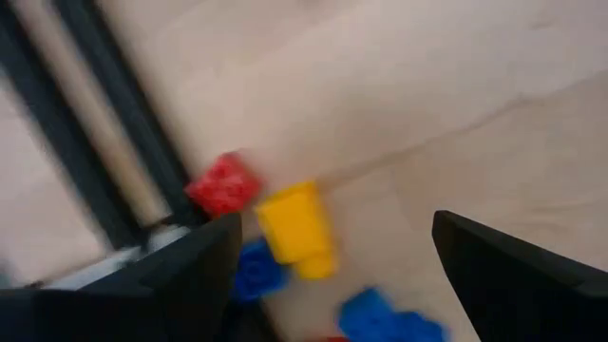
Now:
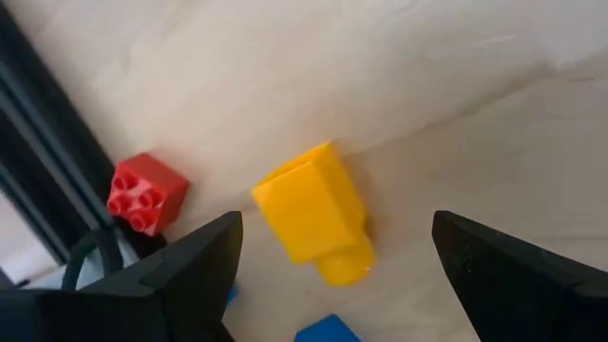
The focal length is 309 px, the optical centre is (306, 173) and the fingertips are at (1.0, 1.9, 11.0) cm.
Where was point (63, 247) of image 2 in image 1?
[124, 234]
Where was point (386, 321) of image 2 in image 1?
[414, 287]
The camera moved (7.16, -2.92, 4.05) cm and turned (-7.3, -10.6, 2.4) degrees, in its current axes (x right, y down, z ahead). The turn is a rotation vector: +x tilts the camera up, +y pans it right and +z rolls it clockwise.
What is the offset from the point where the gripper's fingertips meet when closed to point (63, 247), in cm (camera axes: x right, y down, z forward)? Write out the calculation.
In image 1: (124, 234)
Lens distortion: small
Without the rotation = (124, 234) rotated by (7.3, 10.6, -2.4) degrees = (198, 196)
Disparity in x = 198 - 63 = 135 px
Pixels from centre = 198 - 306 = -108 px
Depth = (focal length * move right - pixels from centre * move ahead) / disparity = (309 * 7.16 - (-108) * 4.05) / 135 = (2212.44 - (-437.4)) / 135 = 2649.84 / 135 = 19.6 cm
Right of the camera: about -15.7 cm
Down from the camera: about 4.8 cm
From the fingertips = (right, down, depth) - fingertips = (-15.7, 4.8, 19.6) - (1.0, 1.9, 11.0) = (-16.7, 2.9, 8.6) cm
Between the fingers? no
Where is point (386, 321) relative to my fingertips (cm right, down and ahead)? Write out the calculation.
In image 1: (414, 287)
Lens distortion: small
Without the rotation = (414, 287) rotated by (7.3, 10.6, -2.4) degrees = (482, 246)
Disparity in x = 482 - 386 = 96 px
Pixels from centre = 482 - 306 = 176 px
Depth = (focal length * move right - pixels from centre * move ahead) / disparity = (309 * 7.16 - 176 * 4.05) / 96 = (2212.44 - 712.8) / 96 = 1499.64 / 96 = 15.6 cm
Right of the camera = (x - centre x) * depth / focal length = (386 - 306) * 15.6 / 309 = 4.0 cm
Down from the camera = (y - centre y) * depth / focal length = (321 - 173) * 15.6 / 309 = 7.5 cm
From the fingertips = (right, down, depth) - fingertips = (4.0, 7.5, 15.6) - (1.0, 1.9, 11.0) = (3.0, 5.6, 4.6) cm
Between the fingers? no
